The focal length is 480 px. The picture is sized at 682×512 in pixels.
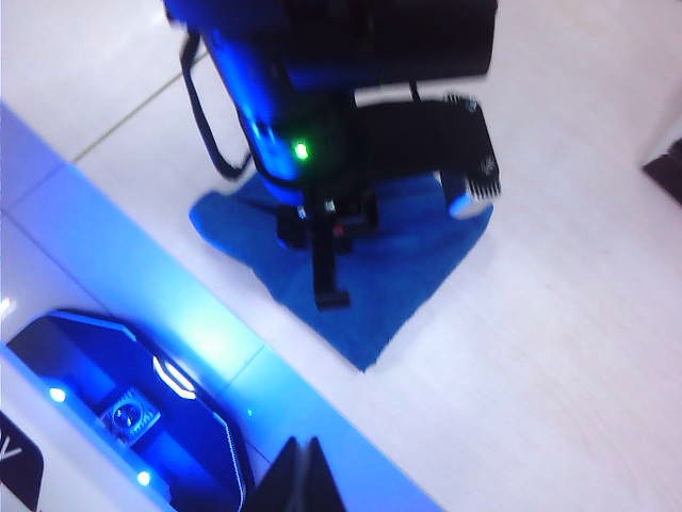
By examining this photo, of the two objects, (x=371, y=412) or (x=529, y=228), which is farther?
(x=529, y=228)

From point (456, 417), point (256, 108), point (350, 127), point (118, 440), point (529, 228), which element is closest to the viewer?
point (256, 108)

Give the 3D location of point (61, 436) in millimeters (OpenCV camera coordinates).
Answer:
(-182, 116, 310)

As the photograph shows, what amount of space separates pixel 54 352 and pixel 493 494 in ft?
1.03

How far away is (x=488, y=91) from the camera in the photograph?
0.41 meters

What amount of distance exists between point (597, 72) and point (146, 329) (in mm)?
431

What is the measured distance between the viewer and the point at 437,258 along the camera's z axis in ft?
1.17

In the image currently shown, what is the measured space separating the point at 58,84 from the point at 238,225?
17.4cm

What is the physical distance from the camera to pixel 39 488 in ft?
0.99

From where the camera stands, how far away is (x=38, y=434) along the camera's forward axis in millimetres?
308

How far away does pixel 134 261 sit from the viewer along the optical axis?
341 mm

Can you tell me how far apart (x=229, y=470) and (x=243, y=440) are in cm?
2.0

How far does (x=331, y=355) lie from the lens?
13.63 inches

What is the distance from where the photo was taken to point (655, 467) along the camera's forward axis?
0.36 metres

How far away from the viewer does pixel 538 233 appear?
392 millimetres

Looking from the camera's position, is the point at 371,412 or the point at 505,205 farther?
the point at 505,205

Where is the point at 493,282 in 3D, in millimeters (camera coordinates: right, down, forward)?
(114, 21, 377)

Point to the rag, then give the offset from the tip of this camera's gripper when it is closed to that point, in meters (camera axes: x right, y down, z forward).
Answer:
[394,277], offset (0.043, -0.020, 0.253)
